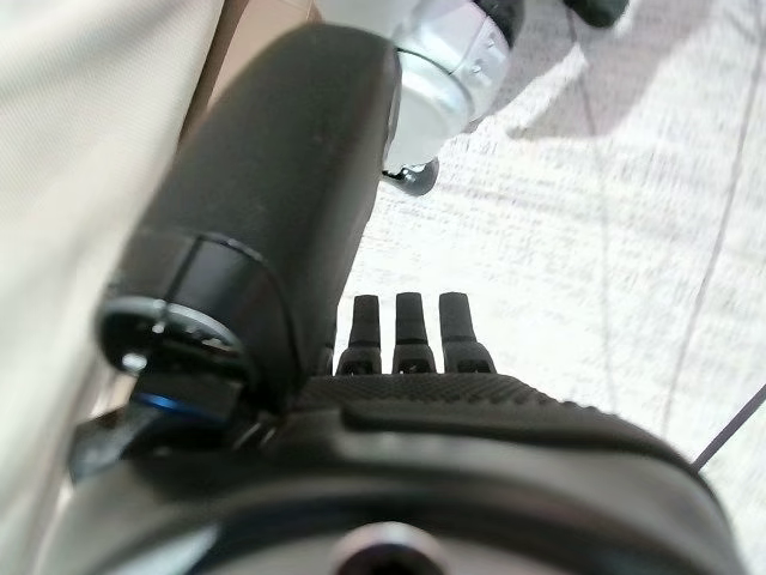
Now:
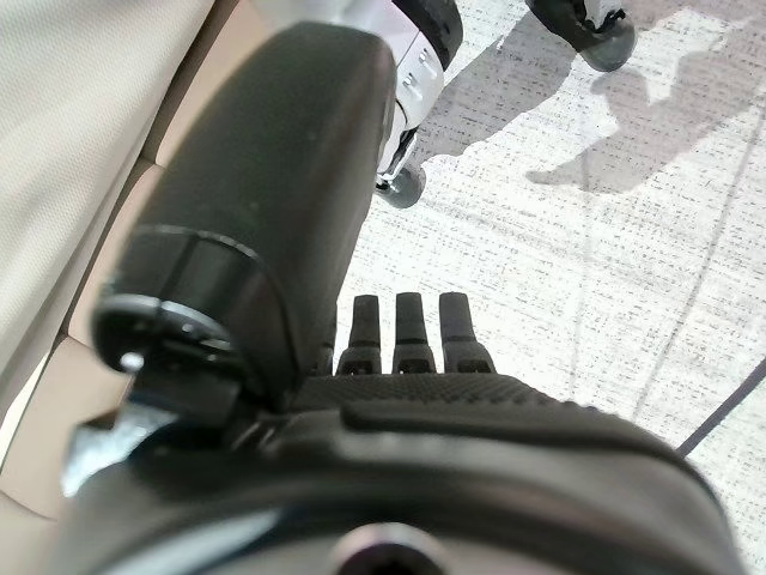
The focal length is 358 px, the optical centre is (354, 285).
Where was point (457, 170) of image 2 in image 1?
[470, 149]
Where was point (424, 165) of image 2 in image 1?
[438, 151]
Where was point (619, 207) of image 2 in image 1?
[636, 165]
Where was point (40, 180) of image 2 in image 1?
[74, 232]
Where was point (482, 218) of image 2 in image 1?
[501, 194]
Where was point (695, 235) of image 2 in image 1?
[715, 181]
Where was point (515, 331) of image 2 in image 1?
[547, 301]
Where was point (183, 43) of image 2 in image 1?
[189, 67]
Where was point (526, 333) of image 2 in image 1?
[558, 302]
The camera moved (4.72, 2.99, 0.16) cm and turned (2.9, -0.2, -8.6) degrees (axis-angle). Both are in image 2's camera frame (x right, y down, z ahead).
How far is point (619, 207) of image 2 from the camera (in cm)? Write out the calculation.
In image 1: (636, 165)
Lens distortion: small
Corrected for the turn = (636, 165) rotated by (-2.9, 0.2, 8.6) degrees = (648, 227)
Shift in x = 648 - 619 = 29 px
Pixels from centre = 648 - 354 = 294 px
Depth = (focal length * move right - pixels from centre * move ahead) / shift = (358 * 4.72 - 294 * 0.16) / 29 = (1689.76 - 47.04) / 29 = 1642.72 / 29 = 56.6 cm
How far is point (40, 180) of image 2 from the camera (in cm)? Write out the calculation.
In image 1: (74, 232)
Lens distortion: small
Corrected for the turn = (74, 232) rotated by (-2.9, 0.2, 8.6) degrees = (88, 210)
Shift in x = 88 - 40 = 48 px
Pixels from centre = 88 - 354 = -266 px
Depth = (focal length * move right - pixels from centre * move ahead) / shift = (358 * 4.72 - (-266) * 0.16) / 48 = (1689.76 - (-42.56)) / 48 = 1732.32 / 48 = 36.1 cm
